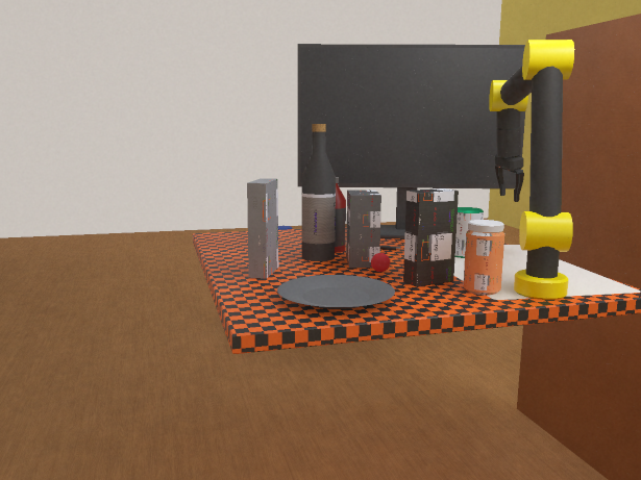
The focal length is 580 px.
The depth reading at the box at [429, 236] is 109.2 cm.
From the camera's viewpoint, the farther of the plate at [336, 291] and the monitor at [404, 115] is the monitor.
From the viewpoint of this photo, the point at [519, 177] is 135.8 cm away.
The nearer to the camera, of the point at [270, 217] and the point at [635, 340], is the point at [270, 217].
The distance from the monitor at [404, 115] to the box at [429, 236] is 59.3 cm.
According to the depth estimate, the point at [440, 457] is 175.7 cm from the camera.
